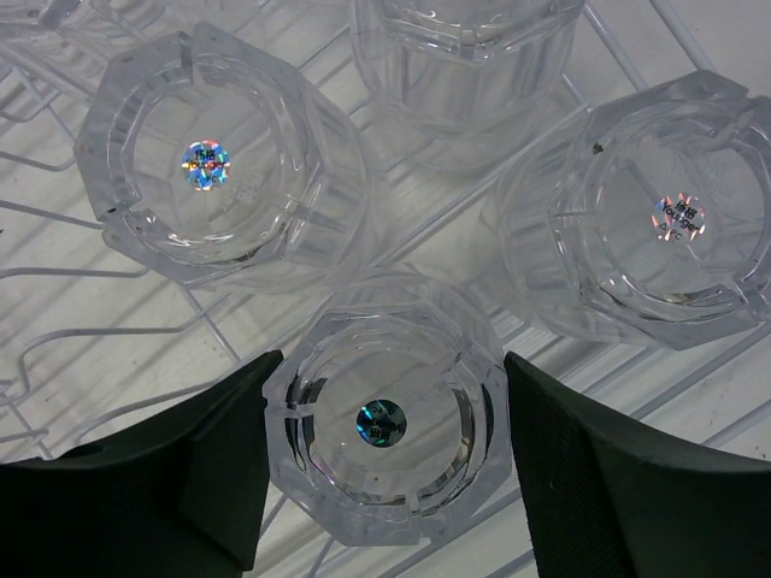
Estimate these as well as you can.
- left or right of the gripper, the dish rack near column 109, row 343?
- left
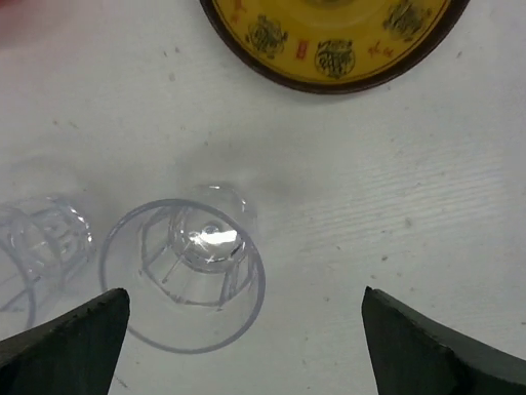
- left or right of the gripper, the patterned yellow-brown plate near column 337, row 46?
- right
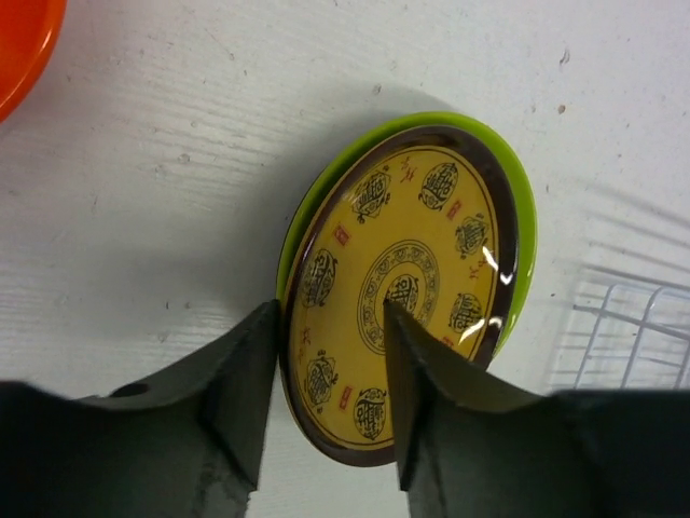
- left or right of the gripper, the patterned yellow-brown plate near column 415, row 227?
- right
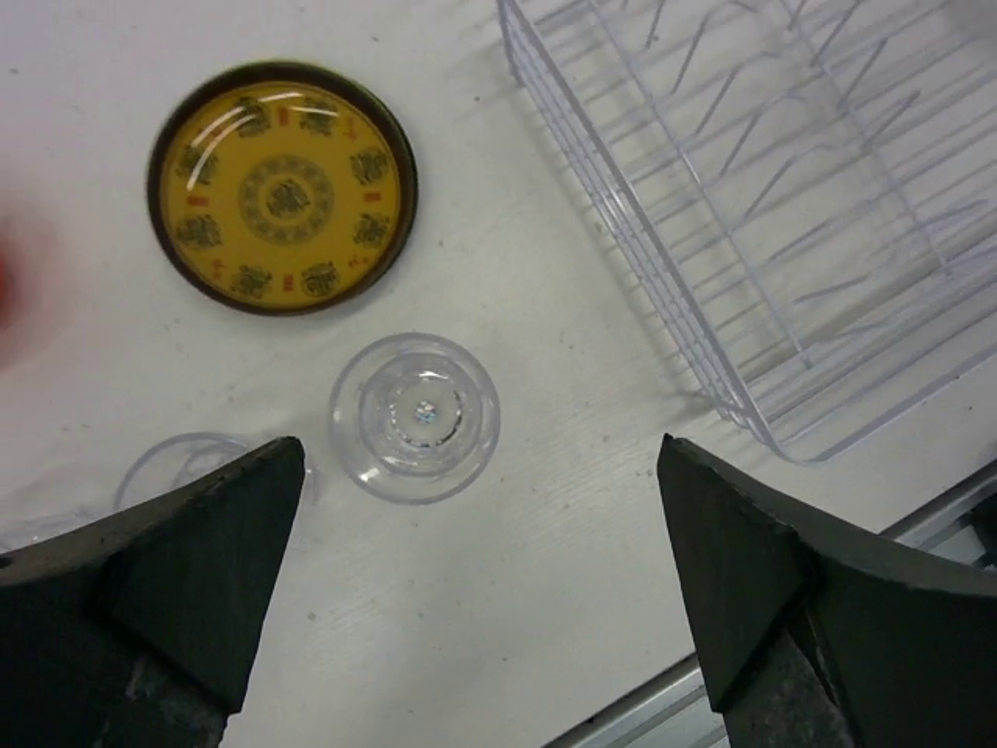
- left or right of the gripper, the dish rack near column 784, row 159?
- right
